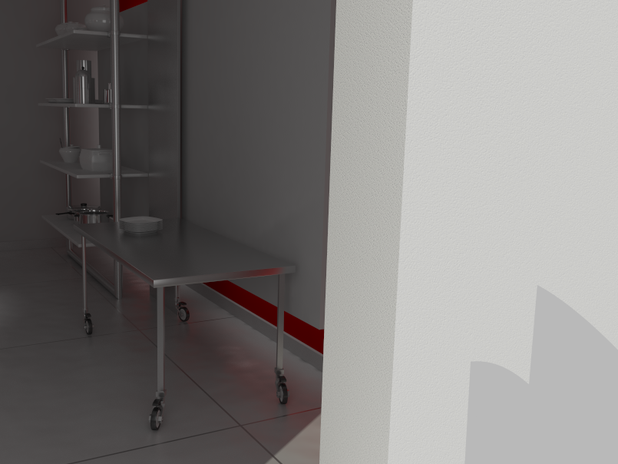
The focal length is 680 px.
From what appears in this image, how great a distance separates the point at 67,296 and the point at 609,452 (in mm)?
3981

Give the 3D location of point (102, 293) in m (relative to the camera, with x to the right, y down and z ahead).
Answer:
(-1.58, 0.47, 5.16)

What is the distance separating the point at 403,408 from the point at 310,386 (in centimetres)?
196

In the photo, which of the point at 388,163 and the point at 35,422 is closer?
the point at 388,163

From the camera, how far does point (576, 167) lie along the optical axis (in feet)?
6.09

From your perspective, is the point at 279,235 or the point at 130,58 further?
the point at 130,58

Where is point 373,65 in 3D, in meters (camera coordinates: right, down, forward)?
(0.15, -0.39, 1.62)

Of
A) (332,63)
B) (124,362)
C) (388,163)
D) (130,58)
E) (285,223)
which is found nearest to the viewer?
(388,163)

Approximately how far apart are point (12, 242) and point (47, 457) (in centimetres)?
430

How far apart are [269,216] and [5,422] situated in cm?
160

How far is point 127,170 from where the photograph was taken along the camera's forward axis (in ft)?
17.5

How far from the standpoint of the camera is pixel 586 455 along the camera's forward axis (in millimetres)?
2097

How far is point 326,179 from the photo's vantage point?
3121mm

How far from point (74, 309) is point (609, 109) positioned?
12.7 feet

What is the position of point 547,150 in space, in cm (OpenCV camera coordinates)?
(61, -21, 179)

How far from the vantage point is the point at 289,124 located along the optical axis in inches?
132

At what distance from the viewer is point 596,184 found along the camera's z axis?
191cm

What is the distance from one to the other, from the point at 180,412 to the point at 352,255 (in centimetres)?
181

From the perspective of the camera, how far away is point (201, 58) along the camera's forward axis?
423 cm

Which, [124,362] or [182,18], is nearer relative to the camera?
[124,362]

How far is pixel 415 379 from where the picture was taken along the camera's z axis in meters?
1.68

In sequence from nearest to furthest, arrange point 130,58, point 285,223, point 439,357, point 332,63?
point 439,357
point 332,63
point 285,223
point 130,58

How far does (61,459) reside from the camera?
108 inches
